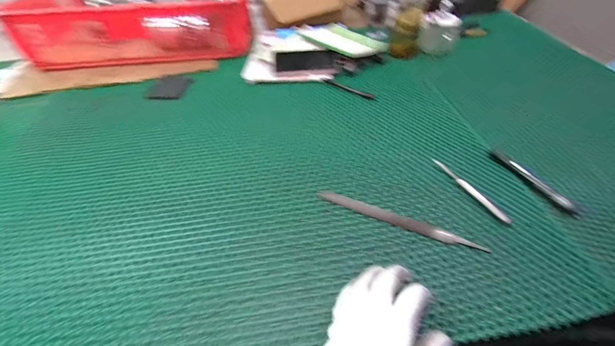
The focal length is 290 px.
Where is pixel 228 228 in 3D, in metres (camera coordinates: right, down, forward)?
(-0.117, 0.081, 0.422)

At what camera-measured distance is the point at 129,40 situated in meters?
0.764

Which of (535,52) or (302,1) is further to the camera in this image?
(302,1)

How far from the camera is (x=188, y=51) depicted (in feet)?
2.630

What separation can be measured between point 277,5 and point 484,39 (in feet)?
2.422

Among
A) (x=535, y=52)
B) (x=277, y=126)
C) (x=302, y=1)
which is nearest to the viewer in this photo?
(x=277, y=126)

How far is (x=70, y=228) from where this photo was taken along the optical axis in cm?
43.4

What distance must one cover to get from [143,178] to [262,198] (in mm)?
220

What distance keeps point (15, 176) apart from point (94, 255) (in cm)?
27.0

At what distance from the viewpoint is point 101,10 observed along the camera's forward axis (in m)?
0.714

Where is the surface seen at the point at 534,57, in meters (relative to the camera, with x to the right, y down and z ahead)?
(0.692, -0.352, 0.870)

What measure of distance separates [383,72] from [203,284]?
2.078ft

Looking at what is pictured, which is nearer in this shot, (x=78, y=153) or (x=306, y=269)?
(x=306, y=269)

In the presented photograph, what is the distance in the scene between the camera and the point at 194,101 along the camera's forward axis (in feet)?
2.197

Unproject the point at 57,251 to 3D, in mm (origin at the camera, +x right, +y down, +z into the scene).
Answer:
(-356, 112, 406)

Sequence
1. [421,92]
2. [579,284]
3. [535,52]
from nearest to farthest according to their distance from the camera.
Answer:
[579,284] → [421,92] → [535,52]

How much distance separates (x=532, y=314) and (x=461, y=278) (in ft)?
0.251

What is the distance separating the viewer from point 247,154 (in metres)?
0.536

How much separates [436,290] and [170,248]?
35.6 cm

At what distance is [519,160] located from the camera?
825 mm

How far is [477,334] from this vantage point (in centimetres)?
31.4

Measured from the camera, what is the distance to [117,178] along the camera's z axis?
0.506 m

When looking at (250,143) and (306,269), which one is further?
(250,143)
